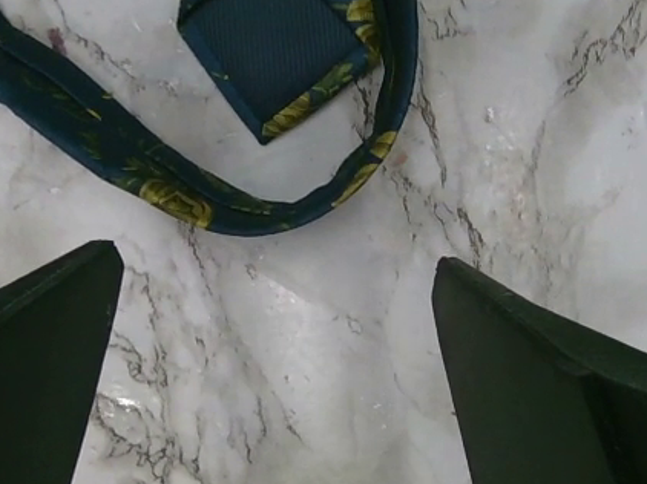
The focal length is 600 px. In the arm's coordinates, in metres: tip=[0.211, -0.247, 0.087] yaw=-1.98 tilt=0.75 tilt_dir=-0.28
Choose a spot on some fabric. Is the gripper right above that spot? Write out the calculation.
Fabric: pixel (20, 72)
Spot straight below the gripper: (292, 229)
Error right in the image ≈ -0.094 m
Error up in the image ≈ 0.054 m
Image right, in the arm's axes = (cos(yaw), sin(yaw)) = (cos(-1.98), sin(-1.98)) = (-0.398, -0.917)
Image up, in the arm's axes = (-sin(yaw), cos(yaw)) = (0.917, -0.398)
Move = error right · image right + error up · image up = -0.094 · (-0.398, -0.917) + 0.054 · (0.917, -0.398) = (0.087, 0.065) m
New position = tip + move = (0.211, -0.247) + (0.087, 0.065) = (0.298, -0.182) m
Distance to move = √(0.087² + 0.065²) = 0.109 m
Lined up (within 0.02 m)? 0.109 ≥ 0.02, so no
